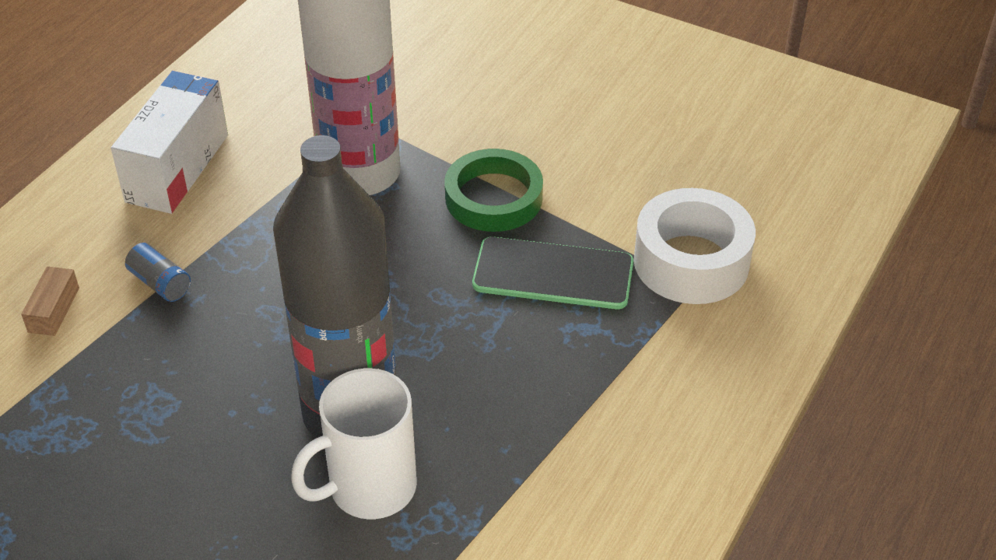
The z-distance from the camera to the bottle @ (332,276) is 4 feet.
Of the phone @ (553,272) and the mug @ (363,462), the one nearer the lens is the mug.
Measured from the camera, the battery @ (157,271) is 4 feet away.
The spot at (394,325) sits 4 feet from the camera.
